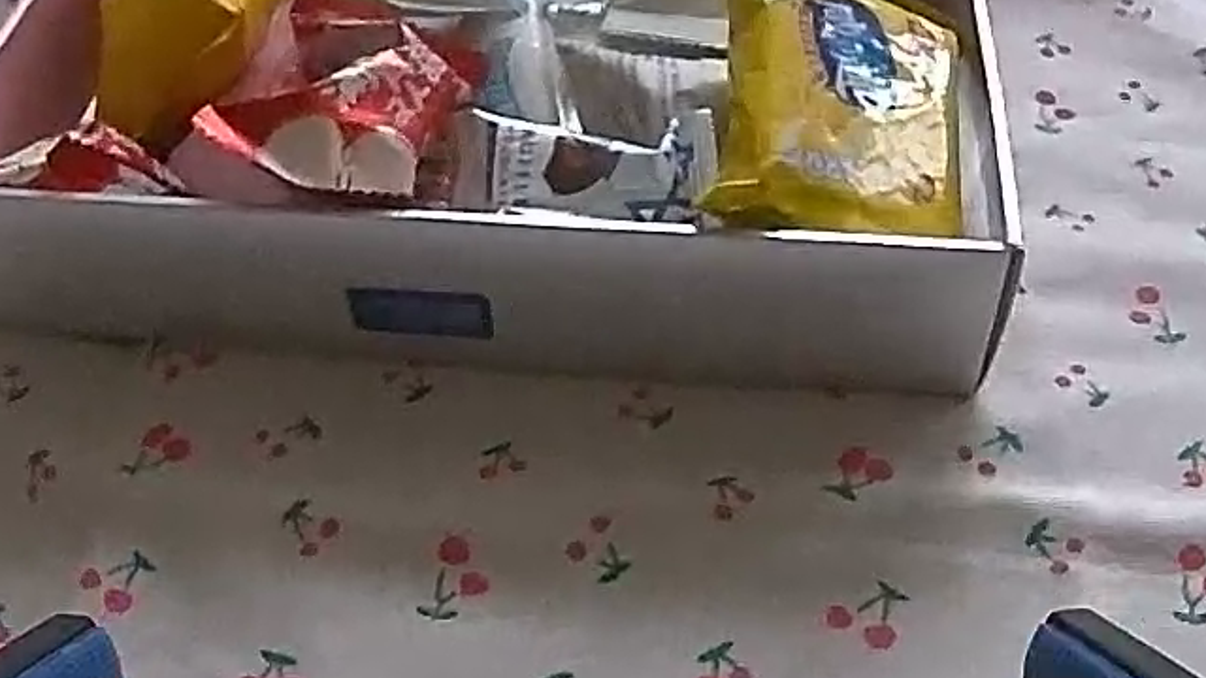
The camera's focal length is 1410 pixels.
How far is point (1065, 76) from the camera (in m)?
0.388
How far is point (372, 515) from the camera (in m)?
0.288
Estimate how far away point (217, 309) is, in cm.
31.4
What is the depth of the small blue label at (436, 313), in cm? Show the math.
Physical size ≈ 3.2 cm
Edges: (348, 308), (493, 317)
Apparent size = √((493 - 348)² + (317 - 308)²) = 145 px
Distance from the camera = focal length × physical size / apparent size = 1410 × 3.2 / 145 = 31.1 cm
